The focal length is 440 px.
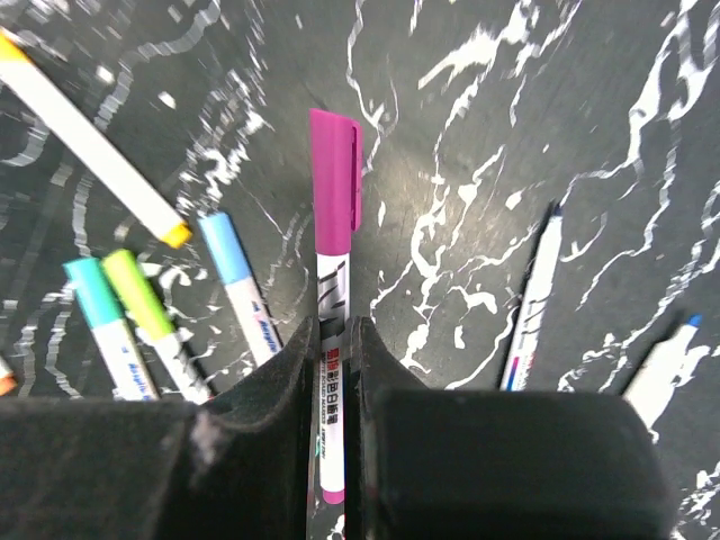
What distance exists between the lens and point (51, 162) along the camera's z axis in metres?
0.188

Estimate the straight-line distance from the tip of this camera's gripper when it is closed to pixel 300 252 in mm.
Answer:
59

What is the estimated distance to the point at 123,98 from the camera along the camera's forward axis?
0.183m

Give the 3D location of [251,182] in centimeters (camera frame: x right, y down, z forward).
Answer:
(-4.7, -4.0, 19.2)

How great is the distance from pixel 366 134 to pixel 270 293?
8.2 centimetres

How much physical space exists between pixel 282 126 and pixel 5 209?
12.7 centimetres

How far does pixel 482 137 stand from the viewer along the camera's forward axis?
19.1cm

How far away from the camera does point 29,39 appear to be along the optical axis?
178mm

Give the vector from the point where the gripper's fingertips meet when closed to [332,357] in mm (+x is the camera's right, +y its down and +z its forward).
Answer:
(-1, 9, -10)

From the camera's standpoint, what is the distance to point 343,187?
0.412 ft

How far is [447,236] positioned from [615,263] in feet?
0.265

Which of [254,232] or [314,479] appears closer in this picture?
[254,232]

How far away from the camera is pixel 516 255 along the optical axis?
7.96 inches

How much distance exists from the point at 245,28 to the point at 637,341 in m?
0.227

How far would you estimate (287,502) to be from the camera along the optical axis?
67mm

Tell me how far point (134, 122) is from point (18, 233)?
0.239 ft

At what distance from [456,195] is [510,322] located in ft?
0.215

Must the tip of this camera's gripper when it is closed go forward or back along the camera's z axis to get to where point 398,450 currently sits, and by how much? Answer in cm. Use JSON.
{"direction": "back", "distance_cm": 11.3}

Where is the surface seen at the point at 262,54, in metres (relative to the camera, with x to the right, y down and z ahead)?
(-0.041, -0.091, 0.182)

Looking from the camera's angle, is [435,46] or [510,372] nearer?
[435,46]

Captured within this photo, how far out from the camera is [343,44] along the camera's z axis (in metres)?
0.182

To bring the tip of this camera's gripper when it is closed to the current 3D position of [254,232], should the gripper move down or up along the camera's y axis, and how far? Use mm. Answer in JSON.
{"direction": "up", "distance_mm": 35}

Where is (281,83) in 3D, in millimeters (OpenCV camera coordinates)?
(-33, -80, 184)

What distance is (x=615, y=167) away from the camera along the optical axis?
0.641 feet
